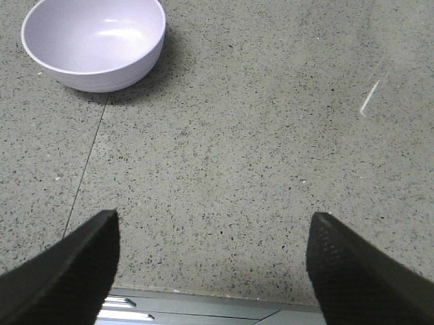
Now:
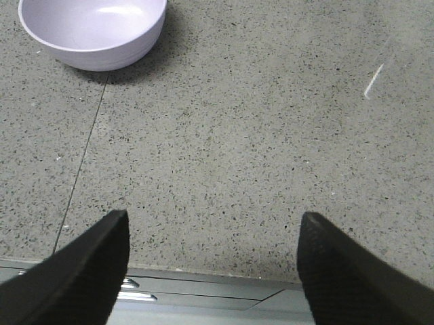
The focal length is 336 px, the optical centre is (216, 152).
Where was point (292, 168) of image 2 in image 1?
[289, 188]
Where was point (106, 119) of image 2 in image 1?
[106, 139]
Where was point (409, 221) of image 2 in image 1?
[405, 240]
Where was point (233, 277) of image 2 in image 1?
[231, 298]
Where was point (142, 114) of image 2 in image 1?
[141, 134]
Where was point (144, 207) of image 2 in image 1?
[142, 227]
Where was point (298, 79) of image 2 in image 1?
[293, 99]
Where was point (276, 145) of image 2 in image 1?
[273, 165]
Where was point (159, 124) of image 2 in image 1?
[157, 144]
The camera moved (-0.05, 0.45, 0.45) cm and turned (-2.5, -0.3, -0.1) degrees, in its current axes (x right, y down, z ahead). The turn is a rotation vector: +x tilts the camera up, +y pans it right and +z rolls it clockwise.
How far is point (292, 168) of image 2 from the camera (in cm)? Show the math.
In image 1: (289, 188)
Lens distortion: small
Corrected for the turn = (289, 188) rotated by (2.5, 0.3, 0.1) degrees = (291, 173)
Shift in y = 173 - 168 = 5 px, too small to triangulate
Estimated depth ~ 30.2 cm
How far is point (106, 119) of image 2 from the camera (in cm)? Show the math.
In image 1: (106, 139)
Lens distortion: small
Corrected for the turn = (106, 139) rotated by (2.5, 0.3, 0.1) degrees = (108, 124)
Shift in y = 124 - 119 = 5 px, too small to triangulate
Estimated depth ~ 32.1 cm
